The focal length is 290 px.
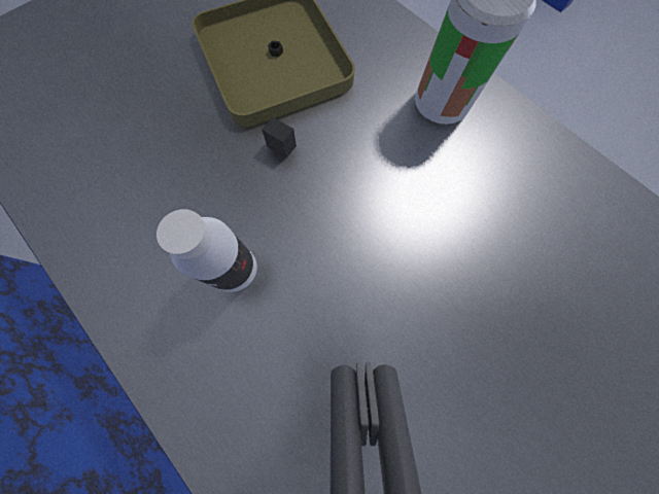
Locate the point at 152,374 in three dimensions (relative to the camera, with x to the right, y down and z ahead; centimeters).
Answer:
(-15.9, 11.5, 26.4)

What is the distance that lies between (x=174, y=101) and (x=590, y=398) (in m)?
0.53

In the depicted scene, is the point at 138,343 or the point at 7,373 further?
the point at 7,373

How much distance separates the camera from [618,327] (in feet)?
0.92

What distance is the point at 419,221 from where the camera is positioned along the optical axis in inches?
12.18

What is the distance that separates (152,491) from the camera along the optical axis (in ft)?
1.72

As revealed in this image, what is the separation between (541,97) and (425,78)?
1.71 m

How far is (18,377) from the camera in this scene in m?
0.47

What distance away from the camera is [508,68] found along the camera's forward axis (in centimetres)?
159.5

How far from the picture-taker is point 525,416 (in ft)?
0.85

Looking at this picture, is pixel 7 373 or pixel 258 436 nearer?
pixel 258 436

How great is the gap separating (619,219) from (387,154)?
0.26 metres

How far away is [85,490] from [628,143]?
230.1 centimetres

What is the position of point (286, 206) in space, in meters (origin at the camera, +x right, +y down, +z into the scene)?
(-0.046, -0.043, 0.312)

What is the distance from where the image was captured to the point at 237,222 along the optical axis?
0.31 m

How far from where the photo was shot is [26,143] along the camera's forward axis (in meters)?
0.33

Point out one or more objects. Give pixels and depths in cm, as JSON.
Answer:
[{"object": "tray", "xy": [264, 73], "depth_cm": 35.9}, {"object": "block", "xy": [279, 137], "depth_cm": 30.2}, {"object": "can", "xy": [467, 55], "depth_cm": 25.9}, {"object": "nut", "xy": [275, 48], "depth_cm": 37.1}, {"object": "bottle", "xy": [206, 250], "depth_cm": 19.8}]
